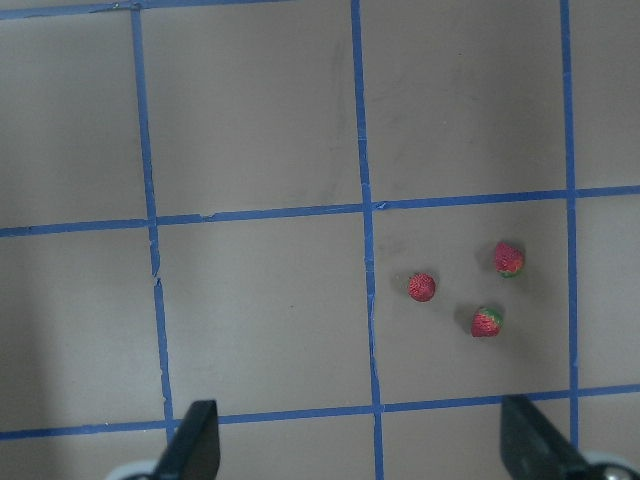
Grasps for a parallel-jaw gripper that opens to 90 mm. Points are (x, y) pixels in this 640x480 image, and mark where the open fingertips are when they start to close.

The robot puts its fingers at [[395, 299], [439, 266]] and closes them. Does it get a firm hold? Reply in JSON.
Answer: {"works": true}

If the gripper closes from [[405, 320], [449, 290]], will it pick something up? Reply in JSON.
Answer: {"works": false, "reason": "slips"}

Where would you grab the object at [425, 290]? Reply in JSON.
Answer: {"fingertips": [[405, 303], [433, 267]]}

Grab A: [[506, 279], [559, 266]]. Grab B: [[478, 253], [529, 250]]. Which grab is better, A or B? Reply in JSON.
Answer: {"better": "B", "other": "finger_hits_object"}

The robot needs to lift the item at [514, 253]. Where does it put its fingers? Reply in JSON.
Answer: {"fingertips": [[476, 264], [531, 254]]}

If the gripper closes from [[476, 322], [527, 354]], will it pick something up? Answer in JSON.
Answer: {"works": false, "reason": "finger_hits_object"}

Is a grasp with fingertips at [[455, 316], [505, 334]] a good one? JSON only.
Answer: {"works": true}

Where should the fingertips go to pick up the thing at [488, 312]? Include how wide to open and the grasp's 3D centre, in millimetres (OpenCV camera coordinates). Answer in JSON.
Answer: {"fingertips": [[468, 302], [496, 339]], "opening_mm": 55, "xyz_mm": [185, 92, 534]}

